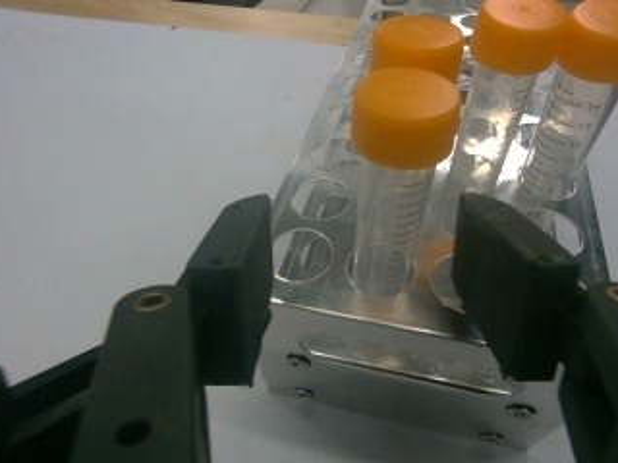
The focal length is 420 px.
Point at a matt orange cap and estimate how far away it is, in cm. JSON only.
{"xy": [520, 24], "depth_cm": 9.5}
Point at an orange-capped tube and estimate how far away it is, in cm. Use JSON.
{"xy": [406, 99], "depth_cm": 7.8}
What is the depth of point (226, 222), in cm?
8.9
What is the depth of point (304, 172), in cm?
14.5
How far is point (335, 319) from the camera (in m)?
0.111
